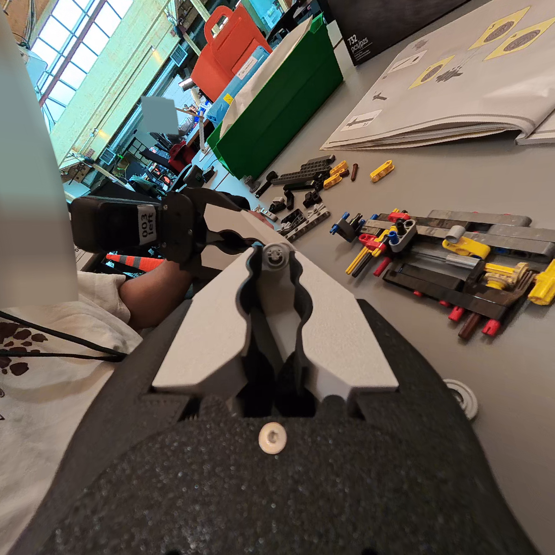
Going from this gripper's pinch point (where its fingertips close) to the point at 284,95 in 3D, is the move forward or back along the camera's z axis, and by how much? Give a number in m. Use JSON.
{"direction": "forward", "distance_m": 0.279}

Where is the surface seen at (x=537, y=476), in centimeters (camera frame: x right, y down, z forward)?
(10.1, 7.8, 9.1)

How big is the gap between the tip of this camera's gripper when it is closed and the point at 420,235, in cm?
10.6

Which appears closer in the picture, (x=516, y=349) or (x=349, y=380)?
(x=349, y=380)

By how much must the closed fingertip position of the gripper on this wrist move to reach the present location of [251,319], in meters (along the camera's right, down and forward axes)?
(-0.024, 0.057, 0.077)

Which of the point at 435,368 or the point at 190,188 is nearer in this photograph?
the point at 435,368

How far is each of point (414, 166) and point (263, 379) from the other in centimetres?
23.4

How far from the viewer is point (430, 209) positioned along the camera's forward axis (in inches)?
7.22

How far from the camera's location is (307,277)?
0.107 m

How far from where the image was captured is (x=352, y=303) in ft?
0.305

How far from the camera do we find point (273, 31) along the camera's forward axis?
1224 mm

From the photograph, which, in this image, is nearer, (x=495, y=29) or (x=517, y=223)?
(x=517, y=223)

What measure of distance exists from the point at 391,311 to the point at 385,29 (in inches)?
18.86

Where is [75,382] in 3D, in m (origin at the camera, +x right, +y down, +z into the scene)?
(-0.205, 0.106, 0.236)

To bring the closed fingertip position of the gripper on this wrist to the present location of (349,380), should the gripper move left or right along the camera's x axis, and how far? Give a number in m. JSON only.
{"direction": "right", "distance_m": 0.021}

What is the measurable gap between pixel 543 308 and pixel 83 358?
382 mm

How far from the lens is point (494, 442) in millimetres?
102

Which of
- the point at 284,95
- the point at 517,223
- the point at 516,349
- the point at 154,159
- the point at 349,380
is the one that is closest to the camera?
the point at 349,380

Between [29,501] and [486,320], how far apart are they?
1.025ft

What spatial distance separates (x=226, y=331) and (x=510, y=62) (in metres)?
0.299

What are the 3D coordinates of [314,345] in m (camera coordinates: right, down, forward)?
(0.012, 0.022, 0.075)

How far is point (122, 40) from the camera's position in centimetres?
474.2

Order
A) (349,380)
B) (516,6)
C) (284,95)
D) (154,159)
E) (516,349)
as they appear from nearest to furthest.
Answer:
(349,380) → (516,349) → (516,6) → (284,95) → (154,159)

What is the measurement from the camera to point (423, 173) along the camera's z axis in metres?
0.208

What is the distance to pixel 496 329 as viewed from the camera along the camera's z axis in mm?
117

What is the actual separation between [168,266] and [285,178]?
248 millimetres

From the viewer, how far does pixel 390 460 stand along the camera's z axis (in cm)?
4.6
